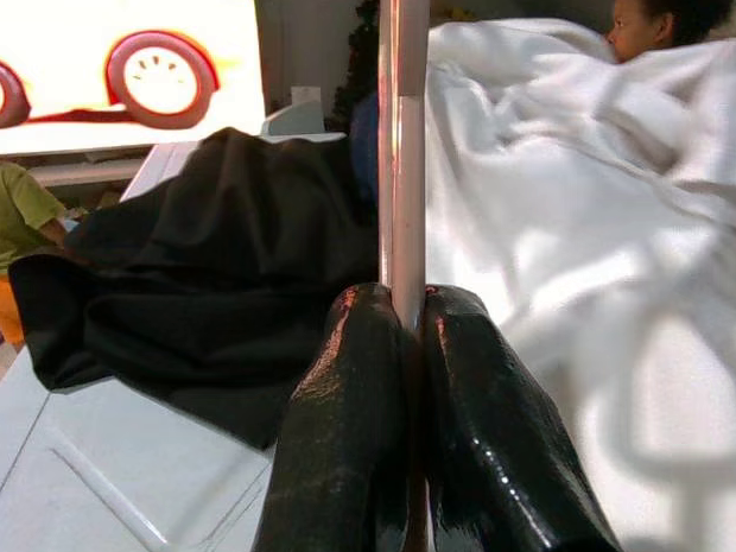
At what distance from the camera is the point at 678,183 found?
218 mm

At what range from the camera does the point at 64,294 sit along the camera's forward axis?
241 mm

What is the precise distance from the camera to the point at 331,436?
0.058m

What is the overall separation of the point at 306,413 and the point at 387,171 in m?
0.053

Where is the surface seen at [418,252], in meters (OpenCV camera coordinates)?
(0.009, -0.004, 0.088)

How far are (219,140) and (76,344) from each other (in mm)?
145

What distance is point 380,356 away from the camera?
0.223 feet

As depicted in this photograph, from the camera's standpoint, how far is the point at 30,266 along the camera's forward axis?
9.52 inches

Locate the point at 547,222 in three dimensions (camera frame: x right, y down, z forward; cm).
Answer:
(7.9, -2.3, 21.1)

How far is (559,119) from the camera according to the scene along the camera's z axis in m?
0.246

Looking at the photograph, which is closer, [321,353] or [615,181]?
[321,353]

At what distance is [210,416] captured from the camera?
0.653 feet

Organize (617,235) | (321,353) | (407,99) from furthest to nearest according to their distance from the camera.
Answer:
(617,235), (407,99), (321,353)

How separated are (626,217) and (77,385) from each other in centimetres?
25.9

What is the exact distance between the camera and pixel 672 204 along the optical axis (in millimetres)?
214

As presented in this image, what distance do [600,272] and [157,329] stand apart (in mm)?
194

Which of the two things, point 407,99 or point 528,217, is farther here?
point 528,217

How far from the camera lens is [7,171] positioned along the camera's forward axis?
1032mm

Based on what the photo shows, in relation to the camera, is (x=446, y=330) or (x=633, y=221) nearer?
(x=446, y=330)

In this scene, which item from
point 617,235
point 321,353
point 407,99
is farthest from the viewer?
point 617,235

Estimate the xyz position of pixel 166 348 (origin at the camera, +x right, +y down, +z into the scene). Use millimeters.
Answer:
(-89, 32, 217)

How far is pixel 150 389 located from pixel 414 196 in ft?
0.577
